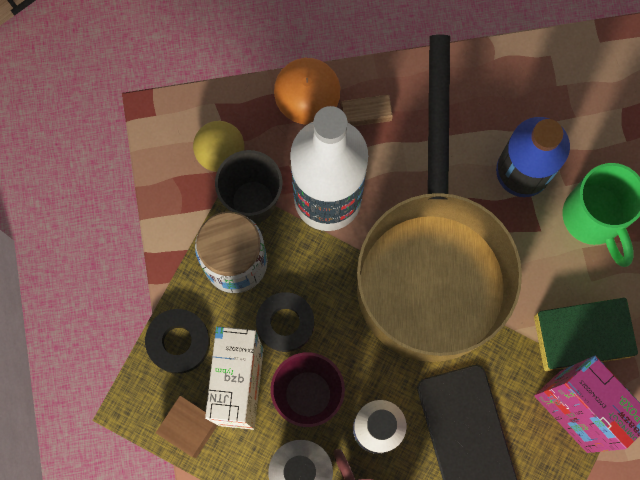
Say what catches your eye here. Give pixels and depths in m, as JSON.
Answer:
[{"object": "cube", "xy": [186, 427], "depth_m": 1.307}]

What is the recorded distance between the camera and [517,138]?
129.4cm

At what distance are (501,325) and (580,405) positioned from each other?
12.4 centimetres

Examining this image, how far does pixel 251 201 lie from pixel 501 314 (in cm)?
30.3

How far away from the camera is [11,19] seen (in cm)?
218.7

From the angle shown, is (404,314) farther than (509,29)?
No

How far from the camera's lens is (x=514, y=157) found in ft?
4.26

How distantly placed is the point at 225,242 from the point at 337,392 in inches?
7.82

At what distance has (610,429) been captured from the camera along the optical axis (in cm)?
117.8

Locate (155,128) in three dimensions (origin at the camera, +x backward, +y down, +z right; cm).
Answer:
(-141.6, -12.6, -18.7)

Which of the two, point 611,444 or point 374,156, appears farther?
point 374,156

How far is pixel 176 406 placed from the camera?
1.31 metres

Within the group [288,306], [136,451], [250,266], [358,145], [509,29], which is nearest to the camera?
[358,145]

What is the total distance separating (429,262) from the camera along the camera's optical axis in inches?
54.44

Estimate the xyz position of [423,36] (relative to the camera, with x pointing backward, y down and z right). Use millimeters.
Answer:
(-2182, -356, 181)

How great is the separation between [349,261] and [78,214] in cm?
86.1

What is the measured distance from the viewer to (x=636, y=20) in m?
1.44

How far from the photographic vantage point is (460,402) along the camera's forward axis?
1350 millimetres
